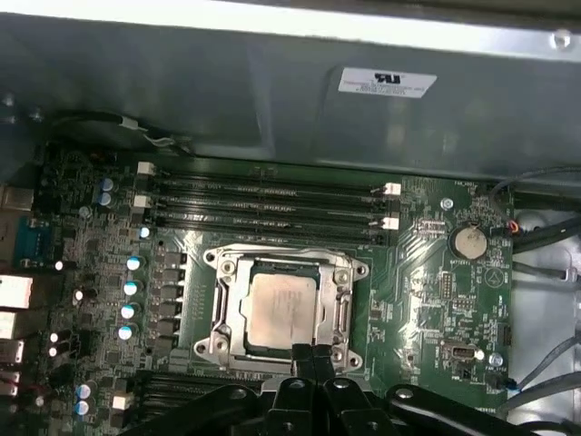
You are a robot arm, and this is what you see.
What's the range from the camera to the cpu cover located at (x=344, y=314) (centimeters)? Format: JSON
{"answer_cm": 21.5}

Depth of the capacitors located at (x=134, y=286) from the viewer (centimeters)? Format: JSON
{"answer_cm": 21.4}

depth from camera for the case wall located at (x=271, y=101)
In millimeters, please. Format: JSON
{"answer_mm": 144}

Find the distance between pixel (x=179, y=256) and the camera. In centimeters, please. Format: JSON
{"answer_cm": 21.7}

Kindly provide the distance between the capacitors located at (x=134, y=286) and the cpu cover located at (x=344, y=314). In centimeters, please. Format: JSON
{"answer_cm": 12.6}

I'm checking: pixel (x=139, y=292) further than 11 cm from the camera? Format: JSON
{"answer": true}

